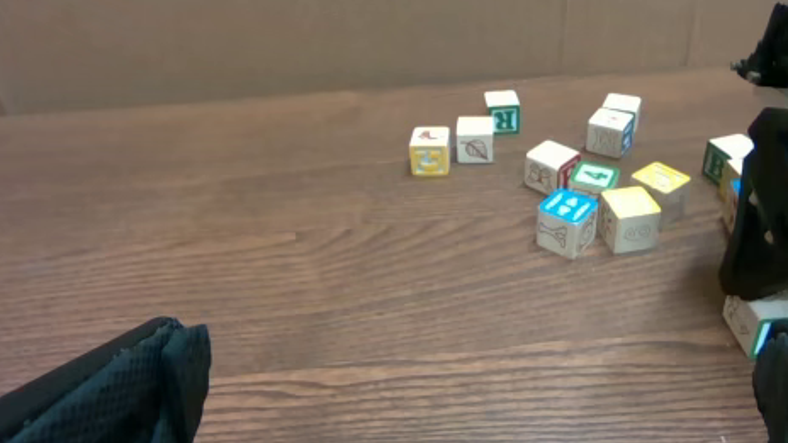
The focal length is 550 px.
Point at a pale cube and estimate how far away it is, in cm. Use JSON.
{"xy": [476, 126], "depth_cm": 46.7}
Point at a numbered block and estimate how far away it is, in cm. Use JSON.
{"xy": [751, 316], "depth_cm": 28.3}
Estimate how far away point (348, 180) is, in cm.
45.7
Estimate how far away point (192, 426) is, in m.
0.09
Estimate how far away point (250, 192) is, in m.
0.45
